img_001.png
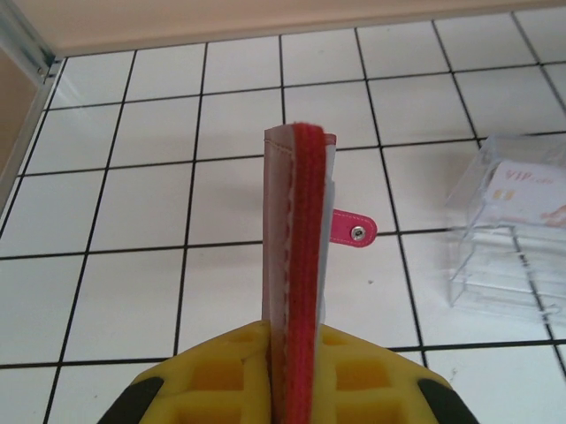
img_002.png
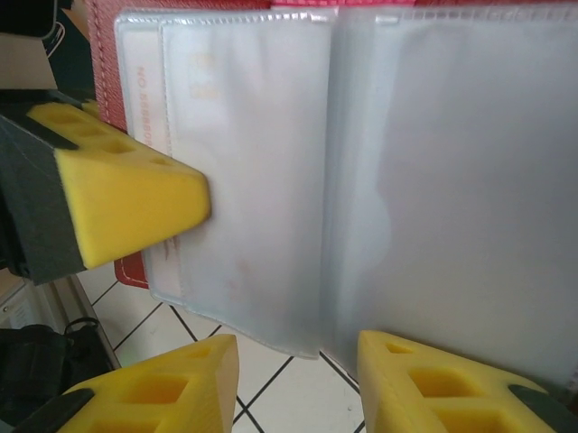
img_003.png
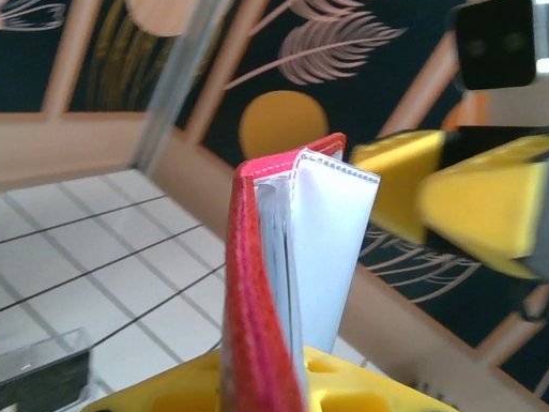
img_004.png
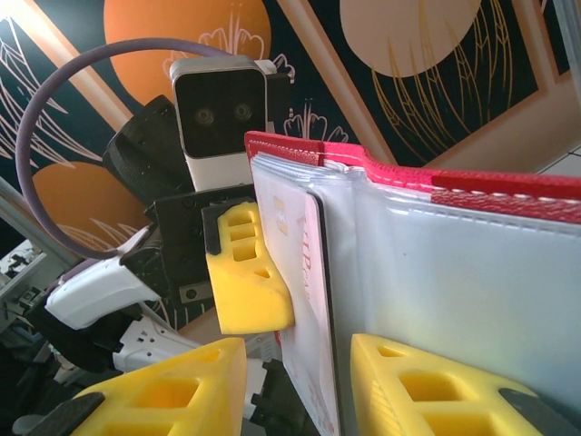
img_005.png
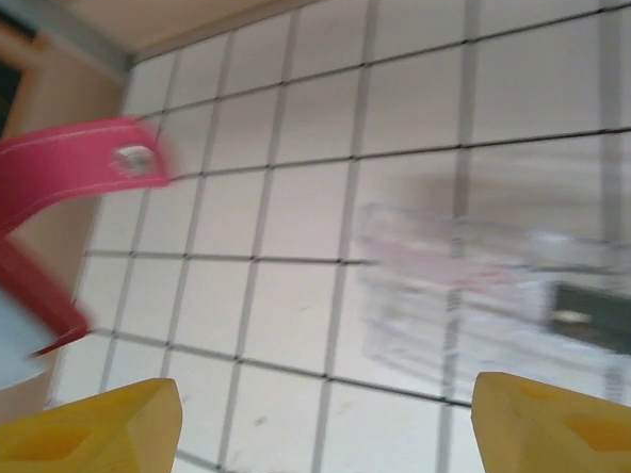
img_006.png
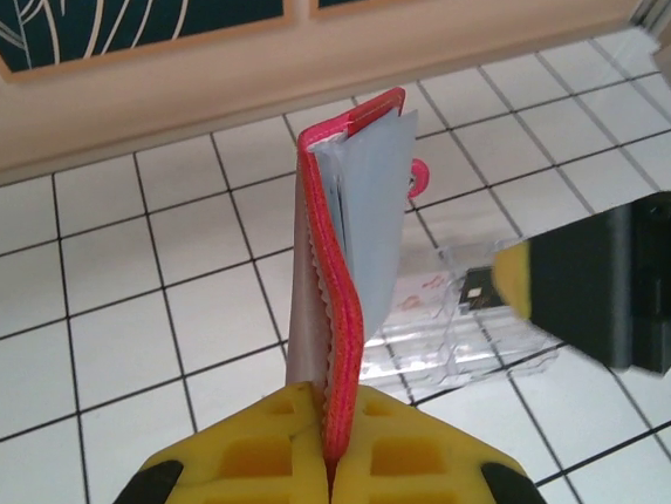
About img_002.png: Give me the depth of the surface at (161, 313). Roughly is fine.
50 centimetres
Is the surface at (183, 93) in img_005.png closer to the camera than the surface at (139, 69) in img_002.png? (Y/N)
N
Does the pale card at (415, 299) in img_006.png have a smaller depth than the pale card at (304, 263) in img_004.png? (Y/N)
N
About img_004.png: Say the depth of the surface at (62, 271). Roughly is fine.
87 centimetres
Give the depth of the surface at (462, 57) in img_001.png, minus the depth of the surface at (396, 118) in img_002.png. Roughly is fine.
34 centimetres
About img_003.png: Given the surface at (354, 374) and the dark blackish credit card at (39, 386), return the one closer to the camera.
the surface at (354, 374)
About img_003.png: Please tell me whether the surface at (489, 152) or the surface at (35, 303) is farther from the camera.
the surface at (35, 303)
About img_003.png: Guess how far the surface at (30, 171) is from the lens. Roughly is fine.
71 centimetres
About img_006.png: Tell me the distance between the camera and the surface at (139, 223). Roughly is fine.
53 centimetres
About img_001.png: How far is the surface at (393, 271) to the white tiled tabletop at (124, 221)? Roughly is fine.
26 centimetres
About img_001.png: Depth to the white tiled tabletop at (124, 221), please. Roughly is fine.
35 centimetres
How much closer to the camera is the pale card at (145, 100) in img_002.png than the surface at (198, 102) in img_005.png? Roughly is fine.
44 centimetres
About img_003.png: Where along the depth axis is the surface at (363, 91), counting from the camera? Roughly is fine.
74 centimetres
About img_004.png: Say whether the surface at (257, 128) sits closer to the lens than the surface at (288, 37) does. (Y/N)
Y
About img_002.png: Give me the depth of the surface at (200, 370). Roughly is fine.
7 centimetres
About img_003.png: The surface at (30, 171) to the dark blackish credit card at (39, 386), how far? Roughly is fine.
48 centimetres
